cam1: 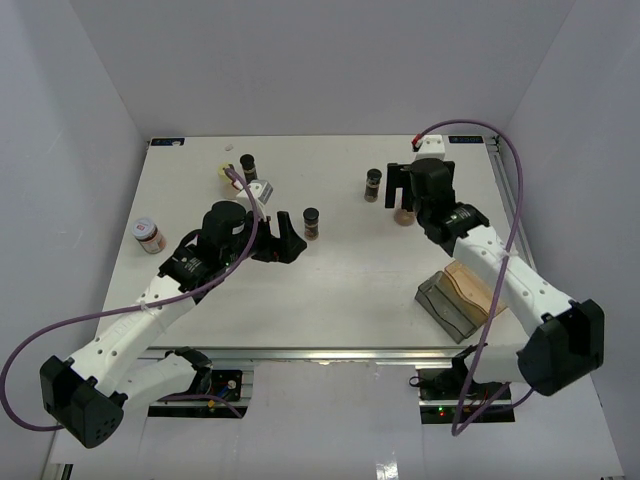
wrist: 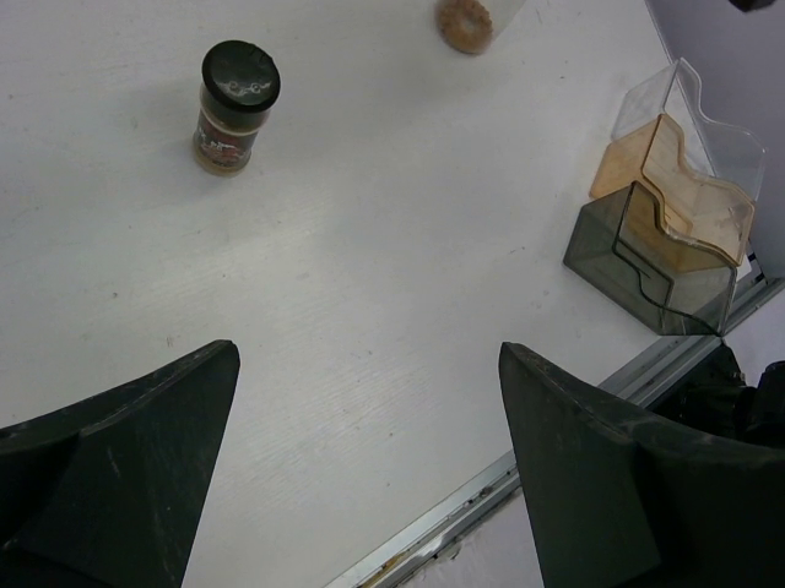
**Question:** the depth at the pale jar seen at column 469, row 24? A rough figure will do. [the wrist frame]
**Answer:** 43 cm.

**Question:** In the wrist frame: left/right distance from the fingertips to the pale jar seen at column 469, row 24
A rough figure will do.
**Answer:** Right: 8 cm.

